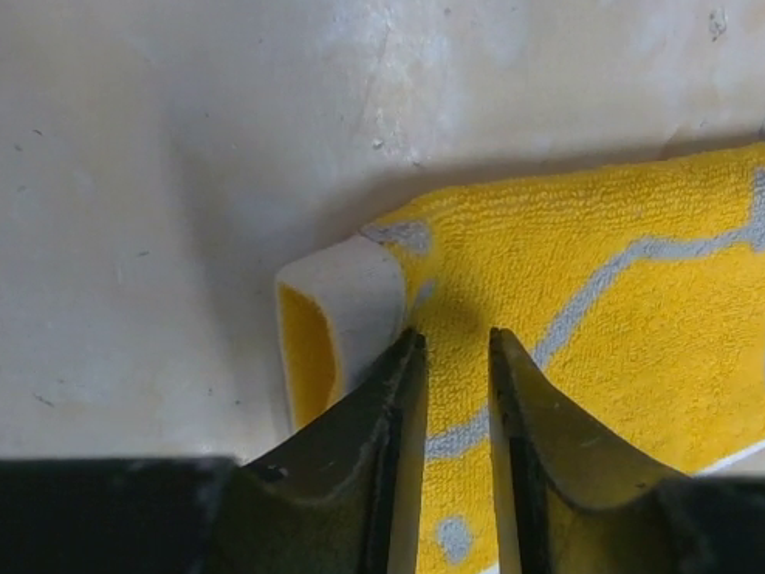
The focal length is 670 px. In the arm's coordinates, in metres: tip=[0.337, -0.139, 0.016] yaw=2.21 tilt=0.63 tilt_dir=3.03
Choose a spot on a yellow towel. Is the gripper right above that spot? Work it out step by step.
Yellow towel: pixel (720, 287)
Going straight down, the gripper lands at: (455, 347)
Gap right in the image ≈ 0.084 m
Gap up in the image ≈ -0.005 m (measured parallel to the ground, though from here the point appears above the landing spot)
Image right, in the arm's axes = (cos(yaw), sin(yaw)) = (cos(2.21), sin(2.21)) = (-0.597, 0.803)
Image up, in the arm's axes = (-sin(yaw), cos(yaw)) = (-0.803, -0.597)
Move = gap right · image right + gap up · image up = 0.084 · (-0.597, 0.803) + (-0.005) · (-0.803, -0.597) = (-0.046, 0.070) m
Goal = tip + move = (0.337, -0.139) + (-0.046, 0.070) = (0.291, -0.069) m
Length of the move = √((-0.046)² + 0.070²) = 0.084 m
Lined up (within 0.02 m)? 0.084 ≥ 0.02, so no
